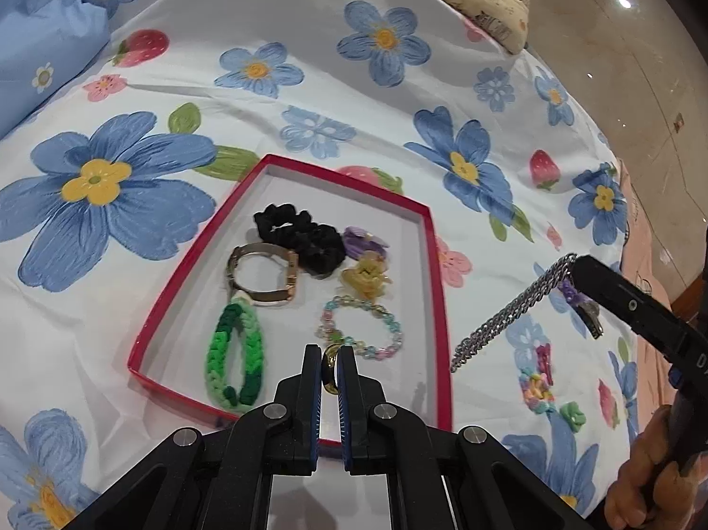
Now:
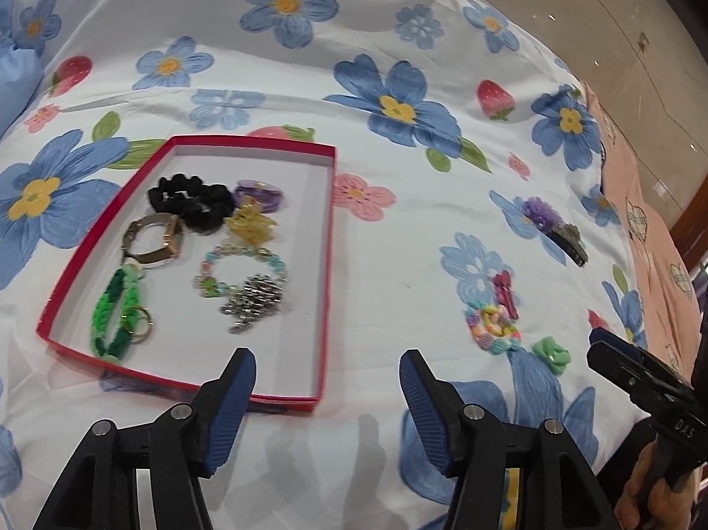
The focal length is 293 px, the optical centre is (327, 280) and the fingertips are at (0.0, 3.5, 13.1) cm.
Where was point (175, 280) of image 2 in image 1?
[292, 324]
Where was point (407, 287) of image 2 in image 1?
[483, 353]
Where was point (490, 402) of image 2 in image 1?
[539, 451]
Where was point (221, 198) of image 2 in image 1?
[334, 243]
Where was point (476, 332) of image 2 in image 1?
[527, 395]
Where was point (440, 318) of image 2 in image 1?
[502, 382]
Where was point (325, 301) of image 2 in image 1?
[441, 366]
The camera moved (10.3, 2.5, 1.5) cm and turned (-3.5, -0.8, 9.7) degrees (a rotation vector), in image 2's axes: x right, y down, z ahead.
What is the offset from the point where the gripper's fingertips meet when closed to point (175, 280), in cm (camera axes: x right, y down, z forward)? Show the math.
In image 1: (292, 324)
Lens distortion: too large to triangulate
Depth ~ 20.9 cm
Right of the camera ~ -12.0 cm
Down from the camera ~ 0.0 cm
From the fingertips = (right, down, depth) - fingertips = (-12.0, 0.0, 20.9) - (0.0, 3.5, 13.1) = (-12.0, -3.5, 7.8) cm
Between the fingers? no
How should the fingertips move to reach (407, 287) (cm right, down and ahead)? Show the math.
In image 1: (483, 353)
Lens distortion: too large to triangulate
Depth ~ 24.8 cm
Right of the camera ~ 7.0 cm
Down from the camera ~ 0.6 cm
From the fingertips = (right, down, depth) - fingertips = (7.0, 0.6, 24.8) - (0.0, 3.5, 13.1) = (7.0, -2.9, 11.7) cm
Between the fingers? no
